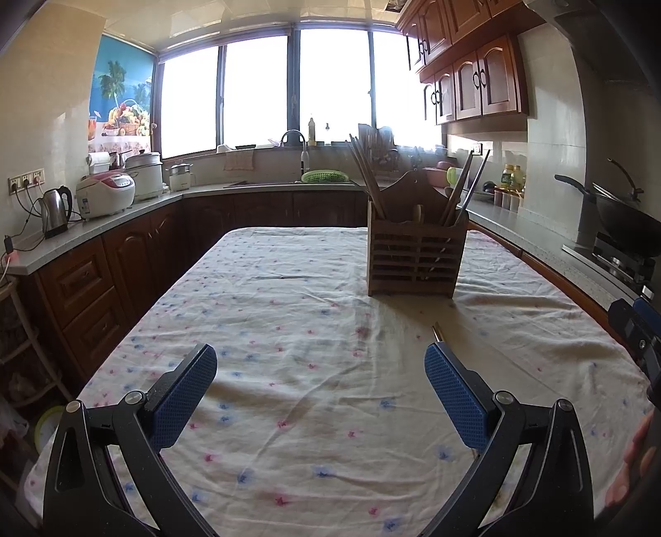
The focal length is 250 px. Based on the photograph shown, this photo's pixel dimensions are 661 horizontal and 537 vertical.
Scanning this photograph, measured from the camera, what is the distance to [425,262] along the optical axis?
34.7 cm

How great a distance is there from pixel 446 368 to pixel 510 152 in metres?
1.598

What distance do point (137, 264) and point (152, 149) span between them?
153.3 cm

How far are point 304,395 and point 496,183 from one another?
1635mm

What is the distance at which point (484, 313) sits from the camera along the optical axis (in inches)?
12.44

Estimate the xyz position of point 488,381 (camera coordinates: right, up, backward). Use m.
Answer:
(0.177, -0.115, -0.205)

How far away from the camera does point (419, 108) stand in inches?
64.70

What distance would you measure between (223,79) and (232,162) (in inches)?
33.68

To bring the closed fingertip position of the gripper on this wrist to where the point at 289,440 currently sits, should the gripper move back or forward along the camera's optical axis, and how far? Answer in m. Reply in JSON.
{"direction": "forward", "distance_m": 0.036}

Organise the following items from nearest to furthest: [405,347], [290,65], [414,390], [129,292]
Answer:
[414,390] → [405,347] → [129,292] → [290,65]

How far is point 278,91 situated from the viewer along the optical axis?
5.698ft

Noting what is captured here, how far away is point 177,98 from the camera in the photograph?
169.2 cm

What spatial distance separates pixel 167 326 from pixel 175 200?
4.290ft

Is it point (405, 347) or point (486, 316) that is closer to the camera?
point (405, 347)

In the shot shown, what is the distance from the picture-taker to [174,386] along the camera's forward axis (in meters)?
0.071

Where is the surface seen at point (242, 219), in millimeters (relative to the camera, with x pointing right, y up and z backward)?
(-444, 306, -1442)

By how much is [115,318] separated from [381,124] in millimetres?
2230

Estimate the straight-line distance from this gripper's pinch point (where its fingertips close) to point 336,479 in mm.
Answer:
113

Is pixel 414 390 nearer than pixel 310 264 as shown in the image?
Yes

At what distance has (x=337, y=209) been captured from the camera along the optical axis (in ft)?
4.635

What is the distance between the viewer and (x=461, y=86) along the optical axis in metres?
1.016

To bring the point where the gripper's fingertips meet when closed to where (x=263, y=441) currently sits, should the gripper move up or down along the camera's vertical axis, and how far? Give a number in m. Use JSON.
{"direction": "down", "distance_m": 0.098}

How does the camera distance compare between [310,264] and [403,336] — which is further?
[310,264]

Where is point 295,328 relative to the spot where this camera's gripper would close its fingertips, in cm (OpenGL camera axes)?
(-2.7, -3.4, -17.2)

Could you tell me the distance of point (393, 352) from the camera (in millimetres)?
261

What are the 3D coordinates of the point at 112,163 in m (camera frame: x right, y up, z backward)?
(-1.425, 0.745, -1.215)

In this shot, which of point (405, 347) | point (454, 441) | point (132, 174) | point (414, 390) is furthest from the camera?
point (132, 174)
